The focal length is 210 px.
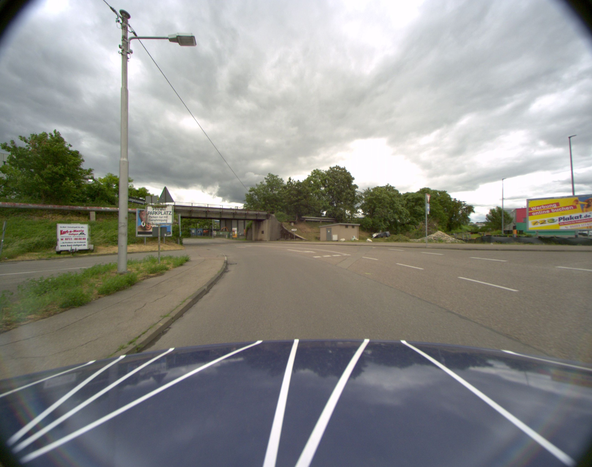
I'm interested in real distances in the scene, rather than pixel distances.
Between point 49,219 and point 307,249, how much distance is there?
25.7m

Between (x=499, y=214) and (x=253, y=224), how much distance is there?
53.9 meters

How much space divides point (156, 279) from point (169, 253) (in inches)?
507

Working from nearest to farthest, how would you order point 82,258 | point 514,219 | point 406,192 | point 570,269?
point 570,269 < point 82,258 < point 514,219 < point 406,192

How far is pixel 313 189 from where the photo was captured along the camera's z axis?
47737 millimetres

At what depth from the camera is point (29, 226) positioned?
18693mm

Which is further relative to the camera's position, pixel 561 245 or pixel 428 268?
pixel 561 245

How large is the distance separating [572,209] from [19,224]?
4679 cm

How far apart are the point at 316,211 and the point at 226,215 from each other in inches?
743

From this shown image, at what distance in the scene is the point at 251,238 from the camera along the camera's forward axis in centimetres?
4840

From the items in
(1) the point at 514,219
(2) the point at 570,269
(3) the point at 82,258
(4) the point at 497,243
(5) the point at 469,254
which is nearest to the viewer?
(2) the point at 570,269

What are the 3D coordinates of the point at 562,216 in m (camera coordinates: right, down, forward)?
(21.86, -1.61, 17.14)

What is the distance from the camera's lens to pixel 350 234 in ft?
123

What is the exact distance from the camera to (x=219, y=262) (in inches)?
485

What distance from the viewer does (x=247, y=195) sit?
1915 inches

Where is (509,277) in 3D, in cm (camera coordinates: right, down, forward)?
(660, 130, 647)

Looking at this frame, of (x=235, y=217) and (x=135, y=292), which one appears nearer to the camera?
(x=135, y=292)

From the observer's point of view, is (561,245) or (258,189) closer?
(561,245)

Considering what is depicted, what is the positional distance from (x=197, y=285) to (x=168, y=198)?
487 centimetres

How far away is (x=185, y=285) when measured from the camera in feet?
21.8

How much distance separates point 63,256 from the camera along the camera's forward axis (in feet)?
49.6

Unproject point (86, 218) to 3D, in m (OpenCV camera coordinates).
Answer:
(-23.06, -1.94, 22.79)

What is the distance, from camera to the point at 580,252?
1226 cm
